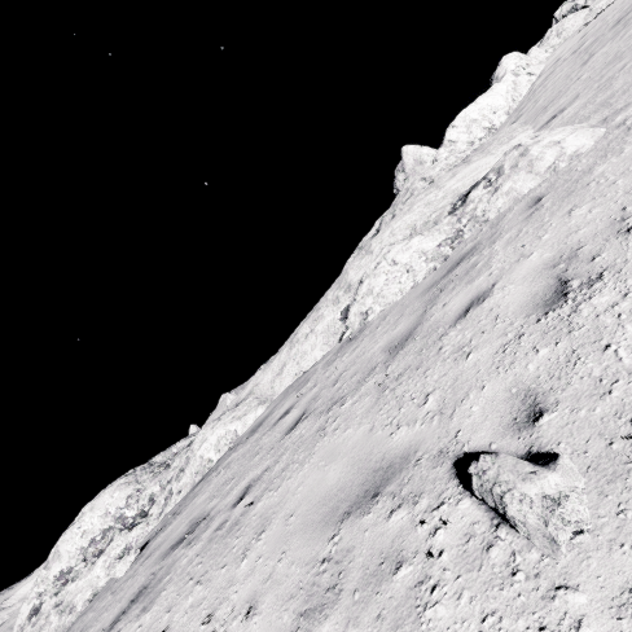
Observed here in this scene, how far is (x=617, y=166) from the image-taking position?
493 centimetres

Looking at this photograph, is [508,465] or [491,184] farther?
[491,184]

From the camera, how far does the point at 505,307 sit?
4.14m

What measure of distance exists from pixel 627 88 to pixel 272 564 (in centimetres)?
929

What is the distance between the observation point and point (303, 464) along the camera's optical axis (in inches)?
193

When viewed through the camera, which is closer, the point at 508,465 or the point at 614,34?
the point at 508,465

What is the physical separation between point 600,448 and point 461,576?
1025 mm

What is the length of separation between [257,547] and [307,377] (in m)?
4.53

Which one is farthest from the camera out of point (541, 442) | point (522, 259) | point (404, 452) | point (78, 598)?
point (78, 598)

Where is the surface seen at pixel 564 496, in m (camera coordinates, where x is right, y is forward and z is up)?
(1.18, 2.06, -0.86)

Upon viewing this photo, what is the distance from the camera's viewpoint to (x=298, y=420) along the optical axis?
6.54 metres

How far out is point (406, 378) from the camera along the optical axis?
179 inches

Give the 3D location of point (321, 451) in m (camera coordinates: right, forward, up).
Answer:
(0.06, 4.77, -1.52)

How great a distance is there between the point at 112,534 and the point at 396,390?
10.1 metres

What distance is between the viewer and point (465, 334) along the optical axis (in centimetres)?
431

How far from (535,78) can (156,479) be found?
22.7 m

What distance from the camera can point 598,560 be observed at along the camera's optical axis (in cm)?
194

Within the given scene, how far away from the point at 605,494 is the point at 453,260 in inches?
200

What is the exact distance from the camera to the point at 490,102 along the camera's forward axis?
56.7ft

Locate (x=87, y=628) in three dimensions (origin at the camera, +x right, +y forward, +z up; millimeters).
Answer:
(-3621, 6623, -4930)

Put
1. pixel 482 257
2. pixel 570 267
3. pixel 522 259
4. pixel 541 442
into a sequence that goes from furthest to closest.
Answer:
pixel 482 257
pixel 522 259
pixel 570 267
pixel 541 442

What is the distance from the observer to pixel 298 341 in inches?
431

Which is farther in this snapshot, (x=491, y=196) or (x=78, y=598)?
(x=78, y=598)
